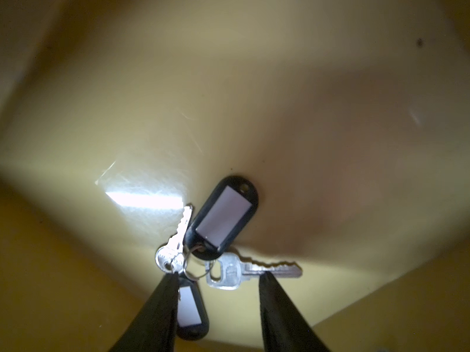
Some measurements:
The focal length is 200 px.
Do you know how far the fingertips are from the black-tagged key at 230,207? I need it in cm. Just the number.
3.5
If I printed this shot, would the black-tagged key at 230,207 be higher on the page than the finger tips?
yes
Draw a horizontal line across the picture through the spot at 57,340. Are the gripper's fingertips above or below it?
above
